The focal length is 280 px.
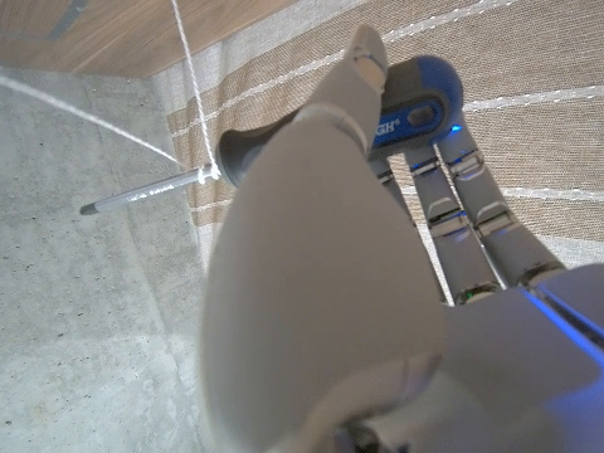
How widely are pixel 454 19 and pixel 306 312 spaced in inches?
17.72

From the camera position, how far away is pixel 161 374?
0.934 m

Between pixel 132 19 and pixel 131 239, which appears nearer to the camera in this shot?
pixel 132 19

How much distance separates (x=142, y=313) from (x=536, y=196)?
1.007m

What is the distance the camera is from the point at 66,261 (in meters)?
0.809

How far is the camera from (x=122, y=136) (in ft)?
2.972

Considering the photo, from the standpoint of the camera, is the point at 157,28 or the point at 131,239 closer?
the point at 157,28

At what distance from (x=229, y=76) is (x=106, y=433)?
3.044 feet

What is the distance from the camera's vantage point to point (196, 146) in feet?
2.722

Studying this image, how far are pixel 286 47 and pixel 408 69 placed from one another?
0.487m

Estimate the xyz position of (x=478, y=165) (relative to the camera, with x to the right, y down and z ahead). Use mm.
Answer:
(71, -22, 103)

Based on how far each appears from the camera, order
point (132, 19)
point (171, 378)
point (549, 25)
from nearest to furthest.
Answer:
point (549, 25)
point (132, 19)
point (171, 378)

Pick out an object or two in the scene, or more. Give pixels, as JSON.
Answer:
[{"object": "slim metal-looking rod", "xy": [141, 194]}]

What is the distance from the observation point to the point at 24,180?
0.776 m

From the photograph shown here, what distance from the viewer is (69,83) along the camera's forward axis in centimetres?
83.9

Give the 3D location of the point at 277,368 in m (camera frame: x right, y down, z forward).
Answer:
(-0.004, 0.022, 0.046)

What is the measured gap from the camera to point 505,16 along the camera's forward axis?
1.036ft

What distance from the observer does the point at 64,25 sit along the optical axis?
55.8 centimetres
